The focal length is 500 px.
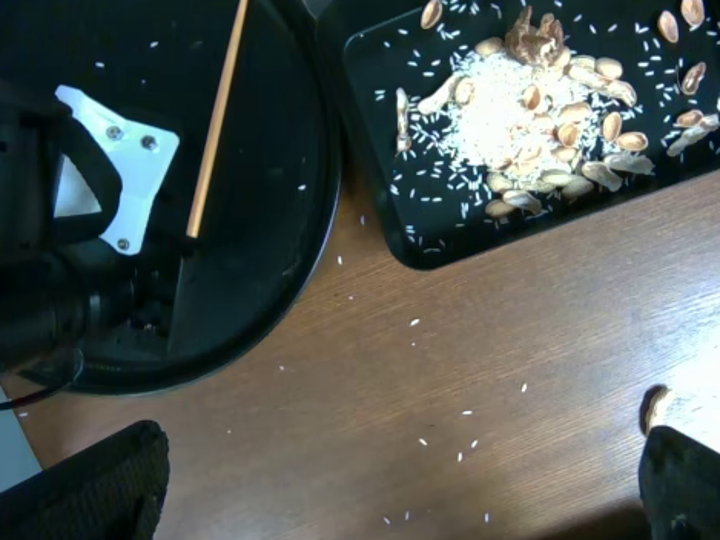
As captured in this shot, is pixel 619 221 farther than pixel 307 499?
No

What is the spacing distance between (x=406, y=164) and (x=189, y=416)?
0.26 meters

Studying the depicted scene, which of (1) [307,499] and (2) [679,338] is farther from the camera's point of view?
(1) [307,499]

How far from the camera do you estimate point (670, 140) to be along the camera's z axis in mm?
320

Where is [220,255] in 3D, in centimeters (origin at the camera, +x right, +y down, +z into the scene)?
(-10.4, -1.1, 38.5)

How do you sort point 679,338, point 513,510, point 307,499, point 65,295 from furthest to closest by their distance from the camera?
point 307,499
point 513,510
point 679,338
point 65,295

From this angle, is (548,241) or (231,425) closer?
(548,241)

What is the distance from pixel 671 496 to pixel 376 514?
33.5 centimetres

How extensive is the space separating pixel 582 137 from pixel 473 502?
275 millimetres

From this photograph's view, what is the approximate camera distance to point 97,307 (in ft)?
0.82

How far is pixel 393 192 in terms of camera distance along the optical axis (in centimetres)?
35.8

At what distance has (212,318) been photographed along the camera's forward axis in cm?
38.9

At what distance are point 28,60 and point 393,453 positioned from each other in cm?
41.4

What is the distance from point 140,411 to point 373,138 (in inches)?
11.07

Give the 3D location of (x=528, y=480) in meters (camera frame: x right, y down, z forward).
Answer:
(0.124, 0.155, 0.355)

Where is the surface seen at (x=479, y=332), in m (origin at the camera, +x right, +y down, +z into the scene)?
(0.087, 0.045, 0.356)

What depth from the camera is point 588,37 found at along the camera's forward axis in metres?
0.33

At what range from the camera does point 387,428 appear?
1.223 ft

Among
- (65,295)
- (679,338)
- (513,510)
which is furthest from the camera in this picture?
(513,510)

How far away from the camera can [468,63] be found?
0.34 metres

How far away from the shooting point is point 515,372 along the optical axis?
0.35 metres

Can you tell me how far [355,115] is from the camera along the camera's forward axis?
1.151ft

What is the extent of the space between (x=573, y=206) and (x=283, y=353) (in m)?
0.24
